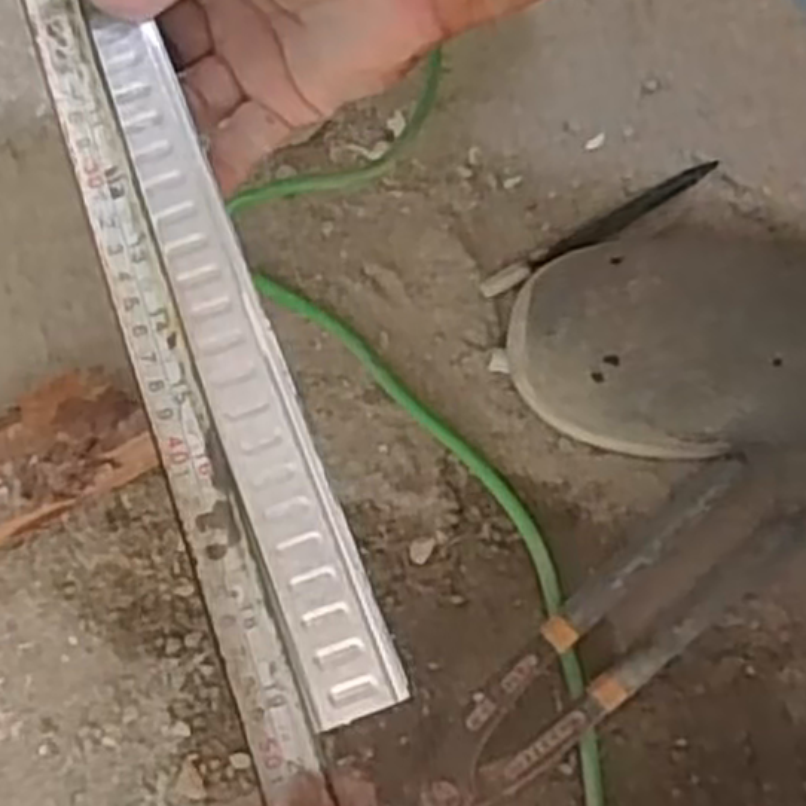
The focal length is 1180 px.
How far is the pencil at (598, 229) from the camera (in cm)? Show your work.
Edges: (479, 290), (719, 164)
Real size parallel to the image plane ≈ 12.9 cm
Apparent size = √((719 − 479)² + (290 − 164)²) = 271 px
Distance from the camera = focal length × real size ÷ apparent size = 1180 × 12.9 ÷ 271 = 56.2 cm
